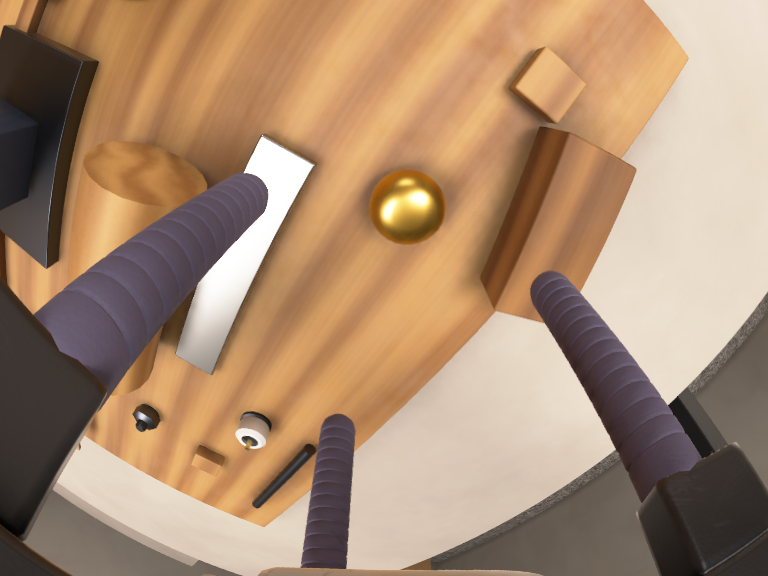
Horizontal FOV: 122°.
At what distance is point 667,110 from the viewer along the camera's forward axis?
0.226 metres

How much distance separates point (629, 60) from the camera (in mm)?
191

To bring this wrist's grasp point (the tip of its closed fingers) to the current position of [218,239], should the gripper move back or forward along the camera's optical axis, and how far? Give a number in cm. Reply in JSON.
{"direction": "back", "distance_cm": 6.6}

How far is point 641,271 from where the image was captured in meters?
0.305

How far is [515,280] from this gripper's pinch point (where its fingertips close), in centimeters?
12.7

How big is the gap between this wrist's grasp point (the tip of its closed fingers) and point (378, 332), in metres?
0.174

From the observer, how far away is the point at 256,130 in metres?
0.230

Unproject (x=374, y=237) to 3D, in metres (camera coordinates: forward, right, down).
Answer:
(0.270, -0.007, -0.038)

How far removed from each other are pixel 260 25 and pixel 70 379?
0.841ft

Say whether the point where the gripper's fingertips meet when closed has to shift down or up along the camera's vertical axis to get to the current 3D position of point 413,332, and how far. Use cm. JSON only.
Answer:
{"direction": "down", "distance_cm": 2.9}

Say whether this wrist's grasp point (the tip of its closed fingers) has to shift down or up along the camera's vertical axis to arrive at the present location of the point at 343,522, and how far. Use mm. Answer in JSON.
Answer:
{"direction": "down", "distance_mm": 80}

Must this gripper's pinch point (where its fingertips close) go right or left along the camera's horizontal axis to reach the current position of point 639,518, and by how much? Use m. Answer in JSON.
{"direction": "right", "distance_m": 0.058}

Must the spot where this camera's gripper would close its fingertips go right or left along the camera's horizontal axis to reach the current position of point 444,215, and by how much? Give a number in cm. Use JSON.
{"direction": "right", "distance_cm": 4.2}

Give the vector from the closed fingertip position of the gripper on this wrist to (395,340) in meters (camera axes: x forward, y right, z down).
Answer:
(0.176, 0.012, 0.037)

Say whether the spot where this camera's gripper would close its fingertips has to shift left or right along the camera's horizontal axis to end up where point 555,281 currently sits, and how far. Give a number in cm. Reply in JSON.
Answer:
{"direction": "right", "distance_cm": 6.2}

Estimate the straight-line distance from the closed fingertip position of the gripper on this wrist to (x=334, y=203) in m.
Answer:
0.141

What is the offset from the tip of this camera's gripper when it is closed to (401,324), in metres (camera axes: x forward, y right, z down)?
(0.167, 0.017, 0.022)

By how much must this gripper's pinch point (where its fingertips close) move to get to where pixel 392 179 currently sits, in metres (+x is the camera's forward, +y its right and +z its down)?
(0.082, 0.007, -0.079)

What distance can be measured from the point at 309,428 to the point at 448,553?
2901 millimetres

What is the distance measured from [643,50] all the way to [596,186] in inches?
5.46
